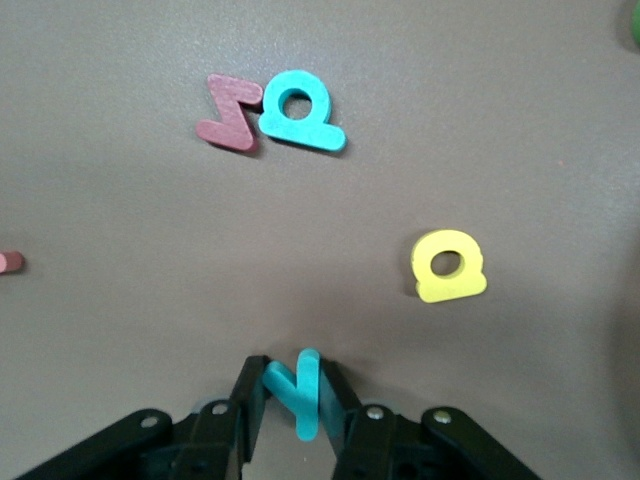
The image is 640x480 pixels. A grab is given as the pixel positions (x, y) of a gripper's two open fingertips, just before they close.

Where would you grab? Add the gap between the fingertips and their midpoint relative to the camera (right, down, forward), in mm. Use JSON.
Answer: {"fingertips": [[270, 45], [271, 182]], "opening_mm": 49, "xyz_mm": [-19, -47, 143]}

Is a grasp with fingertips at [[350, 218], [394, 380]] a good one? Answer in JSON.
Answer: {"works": false, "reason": "misses"}

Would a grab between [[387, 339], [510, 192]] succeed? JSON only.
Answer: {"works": true}

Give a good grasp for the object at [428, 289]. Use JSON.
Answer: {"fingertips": [[381, 276], [508, 250]]}

